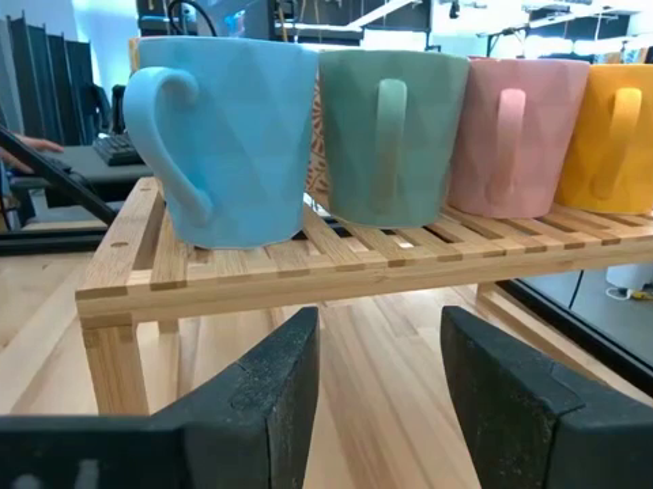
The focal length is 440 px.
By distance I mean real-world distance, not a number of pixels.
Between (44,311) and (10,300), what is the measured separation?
5.7 cm

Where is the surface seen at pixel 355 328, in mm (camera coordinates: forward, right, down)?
(468, 31, 89)

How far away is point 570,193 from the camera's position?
0.322 metres

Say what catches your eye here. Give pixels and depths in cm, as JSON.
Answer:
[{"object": "dull green mug", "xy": [387, 129], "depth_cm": 22.8}, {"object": "pale blue ceramic mug", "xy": [231, 136], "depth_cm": 20.7}, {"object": "pink mug", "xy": [518, 136], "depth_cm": 25.5}, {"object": "orange mug", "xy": [626, 122], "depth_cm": 26.3}]

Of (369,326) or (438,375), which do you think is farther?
(369,326)

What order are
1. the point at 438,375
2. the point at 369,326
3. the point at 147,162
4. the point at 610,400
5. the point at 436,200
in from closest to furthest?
the point at 610,400 < the point at 147,162 < the point at 436,200 < the point at 438,375 < the point at 369,326

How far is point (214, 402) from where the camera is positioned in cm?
6.2

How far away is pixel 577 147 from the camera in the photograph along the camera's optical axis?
0.988ft

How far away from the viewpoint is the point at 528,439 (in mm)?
66

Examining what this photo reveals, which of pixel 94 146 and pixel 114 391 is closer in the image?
pixel 114 391

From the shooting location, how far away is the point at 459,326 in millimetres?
93

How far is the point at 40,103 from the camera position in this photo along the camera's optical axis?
290.2cm

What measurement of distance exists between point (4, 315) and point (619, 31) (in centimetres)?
433.1

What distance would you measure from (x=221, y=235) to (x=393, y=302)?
0.336 m

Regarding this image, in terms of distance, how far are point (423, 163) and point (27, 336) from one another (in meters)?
0.426

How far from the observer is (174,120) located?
0.651 ft

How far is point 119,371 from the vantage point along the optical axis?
0.201 metres

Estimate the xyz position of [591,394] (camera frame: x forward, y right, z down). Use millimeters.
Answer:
(62, 39, 22)
